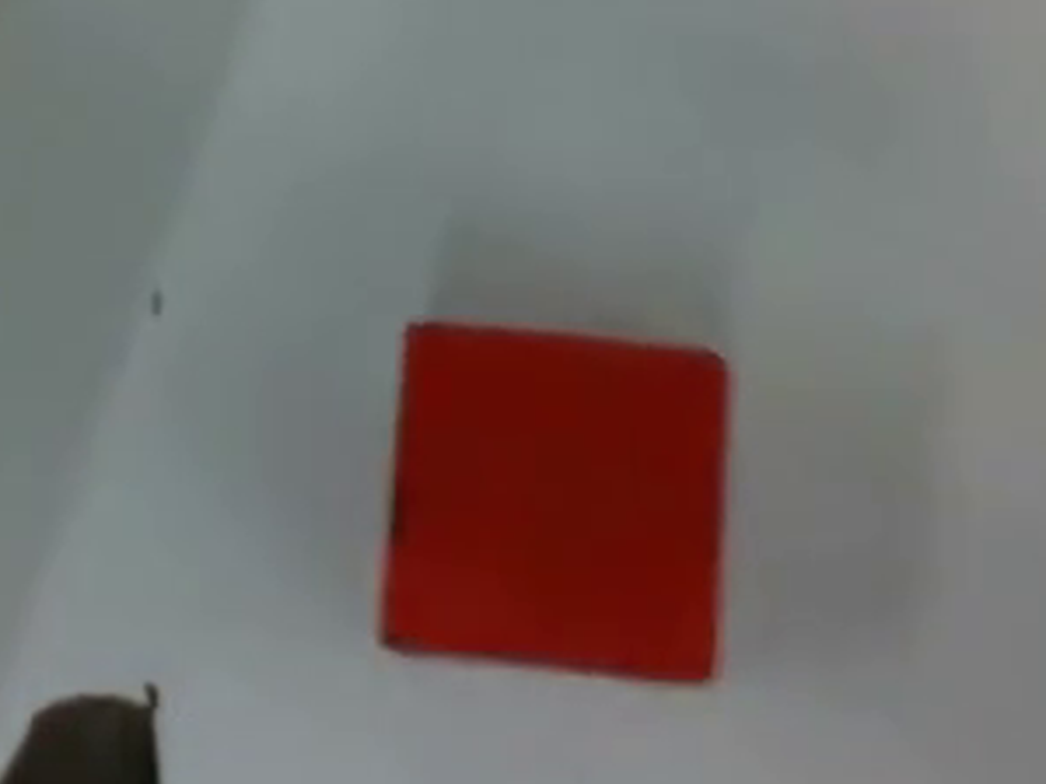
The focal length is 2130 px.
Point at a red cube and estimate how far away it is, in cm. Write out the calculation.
Position in the image: (561, 498)
Edges: (545, 667), (577, 333)
Span in the image = sqrt((577 - 545)^2 + (667 - 333)^2) = 336 px
True span: about 4.9 cm
Depth = focal length * true span / span in the image = 2130 * 4.9 / 336 = 31.1 cm
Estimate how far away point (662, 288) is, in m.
0.37
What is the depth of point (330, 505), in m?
0.36
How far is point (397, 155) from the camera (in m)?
0.38
